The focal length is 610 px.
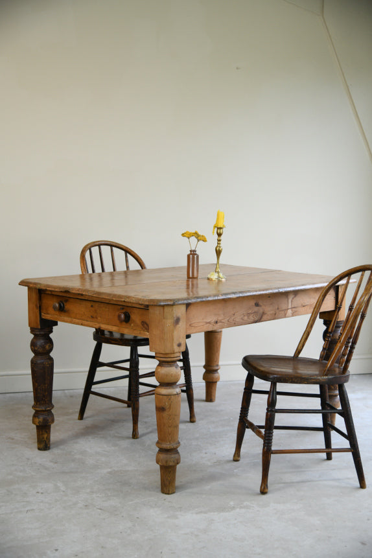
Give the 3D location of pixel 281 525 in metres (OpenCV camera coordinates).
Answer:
(0.33, 0.85, 2.10)

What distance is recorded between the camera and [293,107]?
421cm

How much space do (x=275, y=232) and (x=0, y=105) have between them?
77.5 inches

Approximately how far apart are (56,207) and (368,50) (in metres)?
2.45

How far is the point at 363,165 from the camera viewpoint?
14.3 ft

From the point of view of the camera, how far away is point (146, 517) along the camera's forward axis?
2150 mm

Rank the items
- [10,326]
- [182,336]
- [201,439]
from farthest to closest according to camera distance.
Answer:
[10,326] → [201,439] → [182,336]

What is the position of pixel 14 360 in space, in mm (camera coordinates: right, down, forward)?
(-1072, 511, 3812)

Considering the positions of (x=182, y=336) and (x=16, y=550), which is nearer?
(x=16, y=550)

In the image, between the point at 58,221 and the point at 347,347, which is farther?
the point at 58,221

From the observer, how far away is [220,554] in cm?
191

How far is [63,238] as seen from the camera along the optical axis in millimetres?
3834

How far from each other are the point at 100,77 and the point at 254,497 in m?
2.70

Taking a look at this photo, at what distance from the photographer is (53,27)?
371 centimetres

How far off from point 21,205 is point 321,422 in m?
2.18

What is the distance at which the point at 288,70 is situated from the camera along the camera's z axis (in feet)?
13.8

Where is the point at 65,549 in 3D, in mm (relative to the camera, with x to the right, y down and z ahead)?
(-381, 856, 1932)

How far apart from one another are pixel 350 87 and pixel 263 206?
3.46ft

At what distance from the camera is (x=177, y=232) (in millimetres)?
4051

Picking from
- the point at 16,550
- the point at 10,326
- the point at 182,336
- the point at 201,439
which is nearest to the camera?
the point at 16,550

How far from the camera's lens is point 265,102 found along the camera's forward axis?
4160mm

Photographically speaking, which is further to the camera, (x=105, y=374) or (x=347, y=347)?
(x=105, y=374)

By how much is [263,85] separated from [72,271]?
70.8 inches
